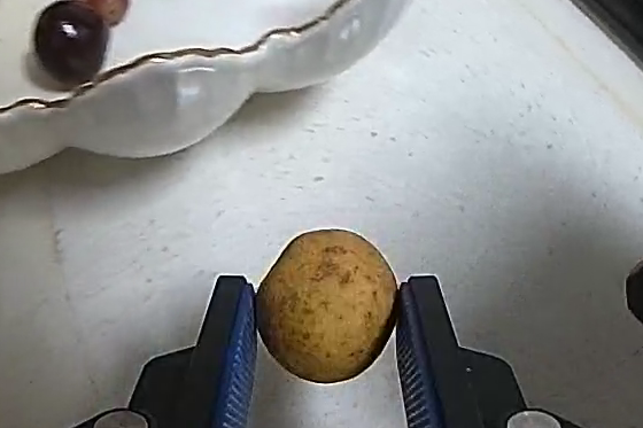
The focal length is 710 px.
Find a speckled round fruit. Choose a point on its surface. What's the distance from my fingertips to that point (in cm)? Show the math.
Where the fingertips would meet: at (323, 300), depth ≈ 13.1 cm
Speckled round fruit: at (326, 308), depth ≈ 11.1 cm
Ahead = object depth - fingertip depth = 11.1 - 13.1 = -2.0 cm
Right of the fingertips ≈ 0.1 cm
Down from the fingertips ≈ -0.4 cm
Straight-line distance = √(ahead² + right² + down²) = √((-2.0)² + 0.1² + (-0.4)²) = 2.0 cm
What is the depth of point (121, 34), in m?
0.246
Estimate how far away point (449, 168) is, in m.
0.214
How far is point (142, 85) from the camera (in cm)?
14.4
